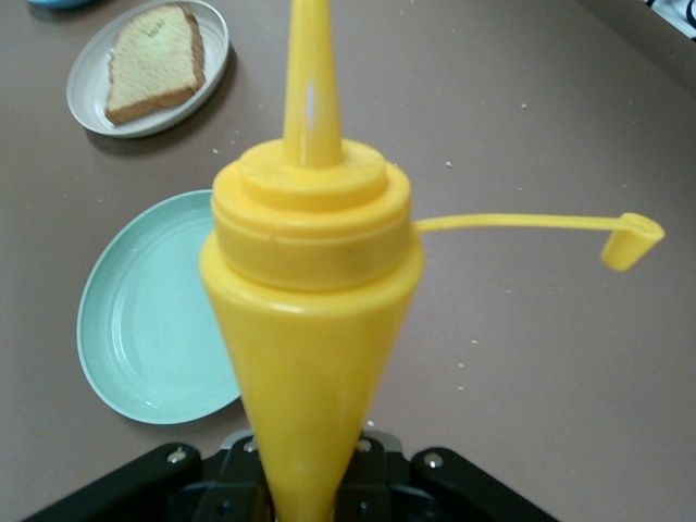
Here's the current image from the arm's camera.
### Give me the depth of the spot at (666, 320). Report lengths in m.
0.284

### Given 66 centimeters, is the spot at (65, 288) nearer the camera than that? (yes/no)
Yes

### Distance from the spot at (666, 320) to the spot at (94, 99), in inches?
23.3

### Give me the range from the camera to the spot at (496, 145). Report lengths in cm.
36.4

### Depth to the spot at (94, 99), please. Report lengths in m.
0.480

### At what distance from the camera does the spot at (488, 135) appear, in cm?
36.9

